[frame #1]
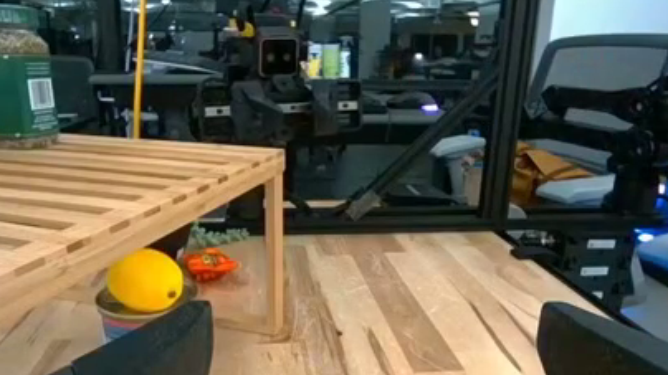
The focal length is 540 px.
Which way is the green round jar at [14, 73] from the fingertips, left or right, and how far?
Left by 9.5 in
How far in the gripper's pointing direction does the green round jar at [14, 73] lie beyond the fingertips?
~12.9 in
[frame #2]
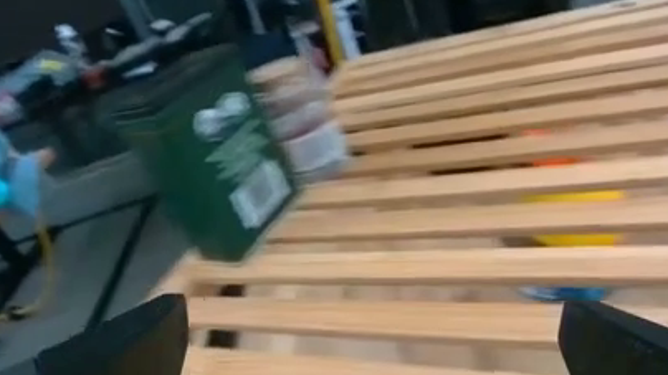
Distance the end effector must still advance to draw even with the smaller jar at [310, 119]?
~6.8 in
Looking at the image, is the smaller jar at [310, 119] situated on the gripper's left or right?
Left
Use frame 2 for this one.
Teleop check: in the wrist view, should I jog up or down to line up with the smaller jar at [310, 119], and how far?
Up by 0.7 in
